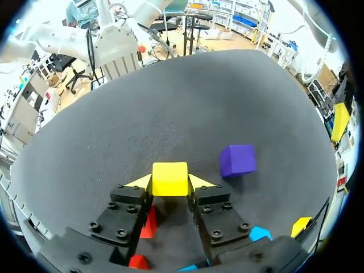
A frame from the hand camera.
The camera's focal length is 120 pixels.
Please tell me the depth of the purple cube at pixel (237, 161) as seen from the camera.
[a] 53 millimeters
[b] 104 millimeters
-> b
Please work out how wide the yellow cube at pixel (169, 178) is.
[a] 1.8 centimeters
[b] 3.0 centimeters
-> b
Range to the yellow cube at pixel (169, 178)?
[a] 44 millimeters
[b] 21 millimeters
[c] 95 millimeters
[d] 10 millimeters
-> c
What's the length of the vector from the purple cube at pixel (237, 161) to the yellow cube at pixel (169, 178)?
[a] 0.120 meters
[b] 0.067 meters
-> b
